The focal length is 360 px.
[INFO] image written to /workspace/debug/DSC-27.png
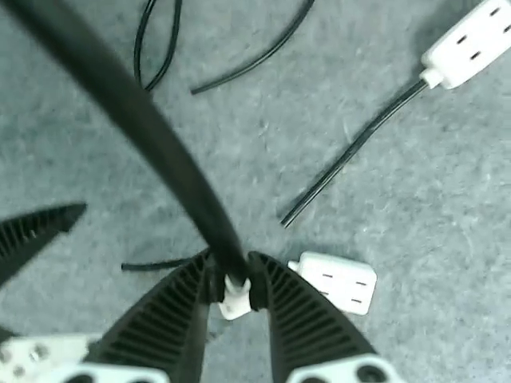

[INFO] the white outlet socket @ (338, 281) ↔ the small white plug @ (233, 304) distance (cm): 12
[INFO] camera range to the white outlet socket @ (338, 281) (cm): 23
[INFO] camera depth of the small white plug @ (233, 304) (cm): 13
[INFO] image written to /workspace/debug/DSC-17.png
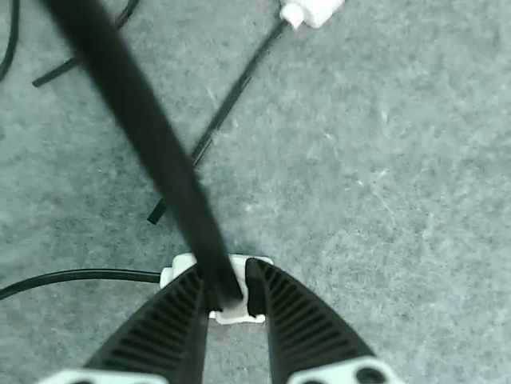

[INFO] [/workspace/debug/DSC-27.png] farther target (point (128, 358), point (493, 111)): point (493, 111)
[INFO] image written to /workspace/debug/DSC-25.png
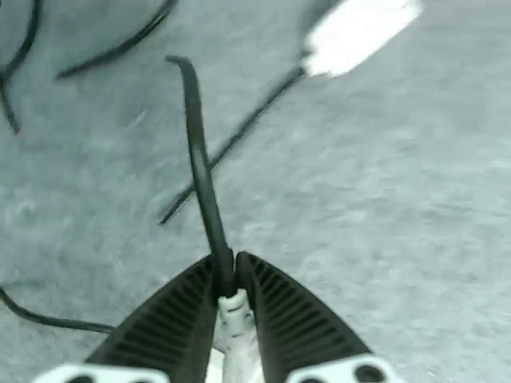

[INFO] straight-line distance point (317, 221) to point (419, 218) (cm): 6
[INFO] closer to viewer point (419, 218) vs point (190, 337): point (190, 337)
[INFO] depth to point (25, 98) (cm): 22
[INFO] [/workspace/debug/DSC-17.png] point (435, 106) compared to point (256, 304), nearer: point (256, 304)
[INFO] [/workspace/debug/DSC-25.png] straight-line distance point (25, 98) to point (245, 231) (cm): 15
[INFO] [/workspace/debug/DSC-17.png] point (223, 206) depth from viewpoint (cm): 19
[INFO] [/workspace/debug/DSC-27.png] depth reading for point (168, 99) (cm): 24
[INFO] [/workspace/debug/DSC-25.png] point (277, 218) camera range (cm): 23
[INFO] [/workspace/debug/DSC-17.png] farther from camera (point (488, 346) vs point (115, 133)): point (115, 133)
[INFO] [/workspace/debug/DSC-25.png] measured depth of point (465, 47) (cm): 21
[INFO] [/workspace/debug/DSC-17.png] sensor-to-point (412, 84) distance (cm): 18
